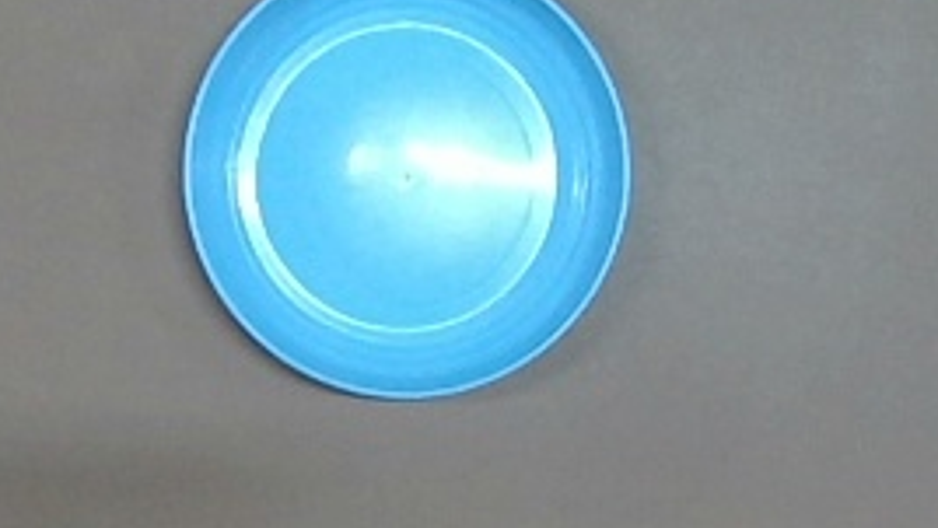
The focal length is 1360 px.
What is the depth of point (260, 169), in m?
0.616
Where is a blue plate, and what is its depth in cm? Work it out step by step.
Position in the image: (404, 145)
Opposite edges: (187, 173), (628, 173)
Span in the image = 628 − 187 = 441 px
Real span ≈ 19.6 cm
Distance = focal length × real span / span in the image = 1360 × 19.6 / 441 = 60.4 cm
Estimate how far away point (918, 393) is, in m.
0.640
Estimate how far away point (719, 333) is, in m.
0.634
